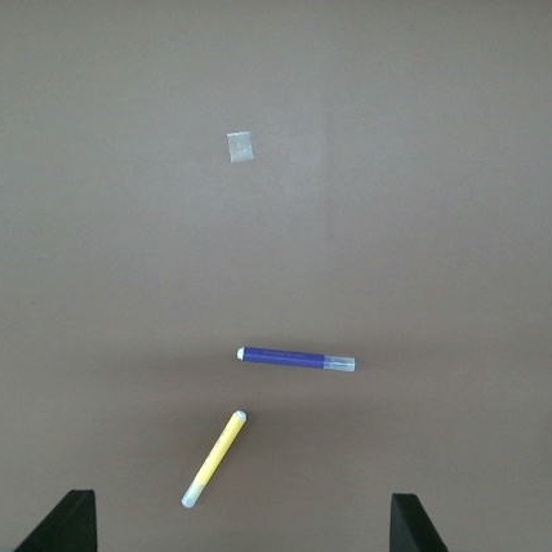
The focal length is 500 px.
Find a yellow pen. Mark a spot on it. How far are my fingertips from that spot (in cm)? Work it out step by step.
Where the fingertips would meet: at (244, 504), depth ≈ 16.4 cm
Yellow pen: at (214, 457), depth ≈ 57.4 cm
Ahead = object depth - fingertip depth = 57.4 - 16.4 = 41.0 cm
Right of the fingertips ≈ -6.0 cm
Down from the fingertips ≈ 10.1 cm
Distance = √(ahead² + right² + down²) = √(41.0² + (-6.0)² + 10.1²) = 42.6 cm
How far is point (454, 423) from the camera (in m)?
0.581
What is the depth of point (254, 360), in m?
0.566
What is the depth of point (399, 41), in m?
0.516
